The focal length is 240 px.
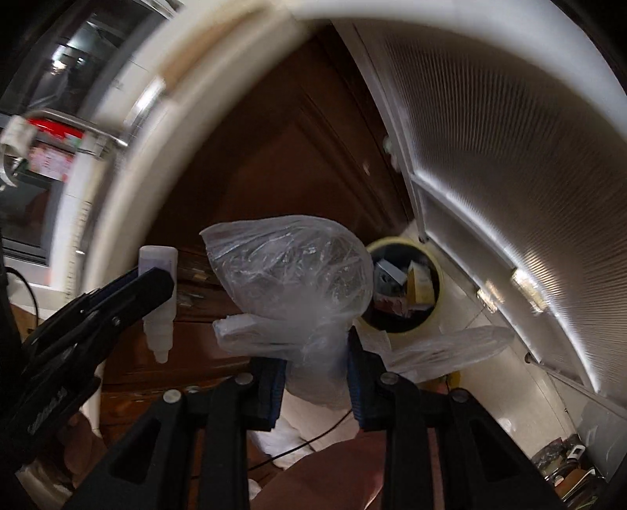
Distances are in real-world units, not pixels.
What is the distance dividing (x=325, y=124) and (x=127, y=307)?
306 millimetres

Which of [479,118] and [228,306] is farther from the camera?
[228,306]

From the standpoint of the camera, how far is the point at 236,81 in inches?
6.27

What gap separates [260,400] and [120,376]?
491mm

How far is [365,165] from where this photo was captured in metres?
0.394

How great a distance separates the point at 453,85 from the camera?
0.405 ft

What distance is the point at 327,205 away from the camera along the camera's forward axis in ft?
1.393

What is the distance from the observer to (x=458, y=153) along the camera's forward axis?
218mm

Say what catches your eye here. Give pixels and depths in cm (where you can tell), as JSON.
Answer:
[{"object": "ribbed white panel", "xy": [510, 157]}, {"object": "crumpled clear plastic bag", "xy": [292, 275]}, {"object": "round bin", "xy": [404, 290], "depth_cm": 62.1}, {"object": "dark wooden cabinet", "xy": [274, 157], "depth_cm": 27.8}]

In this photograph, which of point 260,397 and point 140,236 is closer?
point 260,397

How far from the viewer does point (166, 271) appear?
0.363 feet

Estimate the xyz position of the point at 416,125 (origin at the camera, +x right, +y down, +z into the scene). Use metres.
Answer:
(0.126, -0.177, 0.238)

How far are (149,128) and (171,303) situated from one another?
0.780 ft

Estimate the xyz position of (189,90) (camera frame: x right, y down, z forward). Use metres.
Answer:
(-0.121, -0.173, 0.160)

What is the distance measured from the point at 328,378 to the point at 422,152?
1.068 ft

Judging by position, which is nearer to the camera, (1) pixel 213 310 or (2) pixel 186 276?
(2) pixel 186 276

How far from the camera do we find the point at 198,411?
0.064m

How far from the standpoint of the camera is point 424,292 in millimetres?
558
